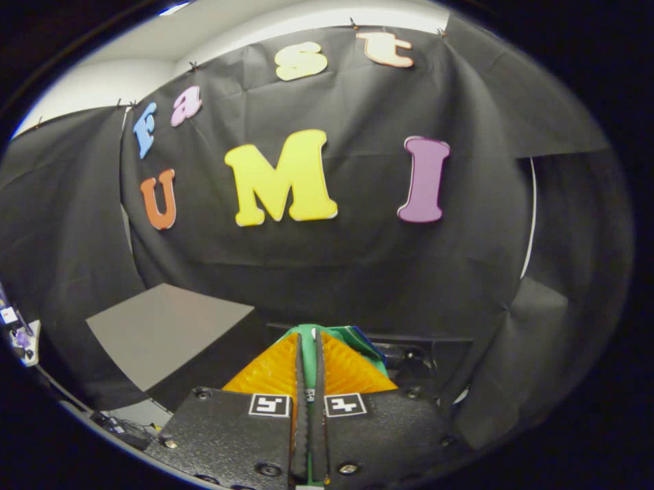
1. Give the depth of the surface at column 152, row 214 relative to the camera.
approximately 78.8cm
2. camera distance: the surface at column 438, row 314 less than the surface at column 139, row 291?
yes
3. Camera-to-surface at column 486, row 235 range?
approximately 50.5cm
